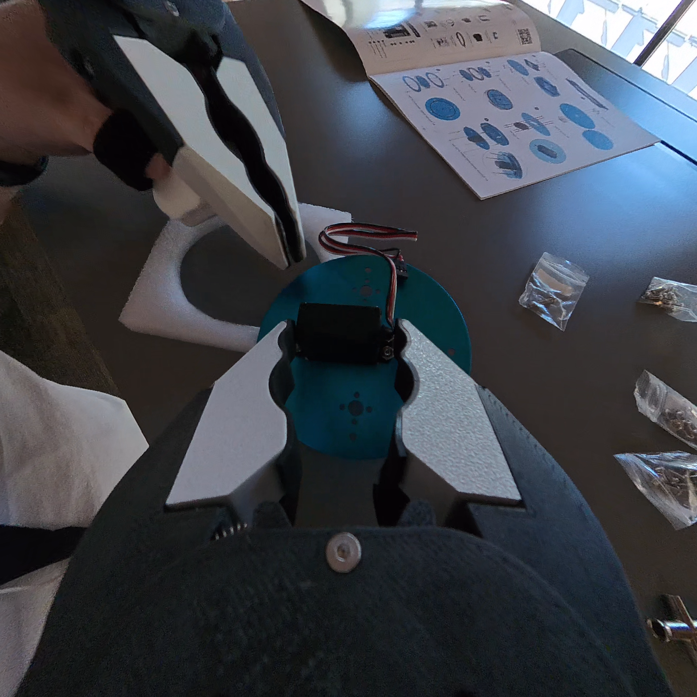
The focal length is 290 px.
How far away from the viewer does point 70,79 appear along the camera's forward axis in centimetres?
13.5

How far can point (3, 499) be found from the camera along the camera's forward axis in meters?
0.146

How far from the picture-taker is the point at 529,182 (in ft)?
0.930

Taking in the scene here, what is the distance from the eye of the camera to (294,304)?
0.561 feet

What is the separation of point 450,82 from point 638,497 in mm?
433

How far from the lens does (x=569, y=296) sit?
0.746 ft

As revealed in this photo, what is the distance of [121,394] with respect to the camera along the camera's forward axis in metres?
0.161

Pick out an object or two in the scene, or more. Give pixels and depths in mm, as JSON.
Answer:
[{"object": "open booklet", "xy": [509, 113], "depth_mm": 331}, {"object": "dark table", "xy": [490, 233], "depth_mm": 248}, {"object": "black servo", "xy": [339, 331], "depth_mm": 135}, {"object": "blue disc", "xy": [433, 301], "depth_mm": 170}]

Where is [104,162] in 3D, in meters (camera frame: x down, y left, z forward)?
(-0.091, 0.119, 0.143)

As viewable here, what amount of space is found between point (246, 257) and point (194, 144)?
88 mm

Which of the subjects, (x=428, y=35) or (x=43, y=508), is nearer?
(x=43, y=508)

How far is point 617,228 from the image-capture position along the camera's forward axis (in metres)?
0.270

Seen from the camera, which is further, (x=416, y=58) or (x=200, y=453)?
(x=416, y=58)

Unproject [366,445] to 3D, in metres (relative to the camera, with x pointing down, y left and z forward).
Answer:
(0.047, -0.009, 0.140)

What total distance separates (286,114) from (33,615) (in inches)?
15.33

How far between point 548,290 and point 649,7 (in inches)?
144.04

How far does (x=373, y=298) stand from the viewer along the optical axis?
0.171 m
